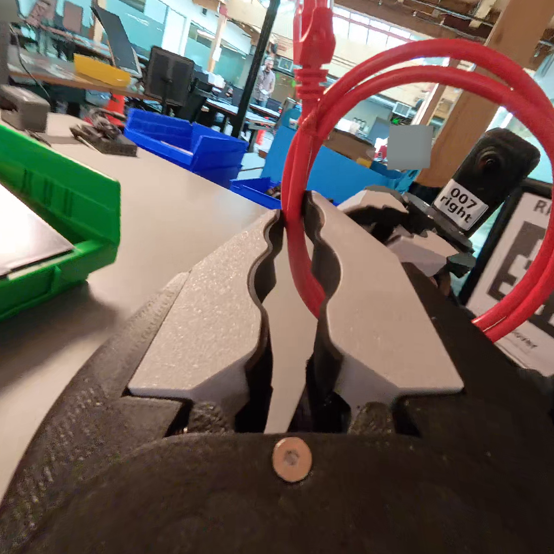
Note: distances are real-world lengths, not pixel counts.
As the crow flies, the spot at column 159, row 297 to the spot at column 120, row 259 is 31.1 centimeters.
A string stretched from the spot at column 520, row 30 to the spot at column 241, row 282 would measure 184.9 centimeters.
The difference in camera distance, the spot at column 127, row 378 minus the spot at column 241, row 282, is -2.0 centimeters.
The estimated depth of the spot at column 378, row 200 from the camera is 22.6 centimeters.
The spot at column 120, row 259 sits 36.7 centimeters from the camera.
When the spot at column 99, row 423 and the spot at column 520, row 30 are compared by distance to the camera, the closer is the spot at column 99, row 423.
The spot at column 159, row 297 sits 9.0 centimeters from the camera.
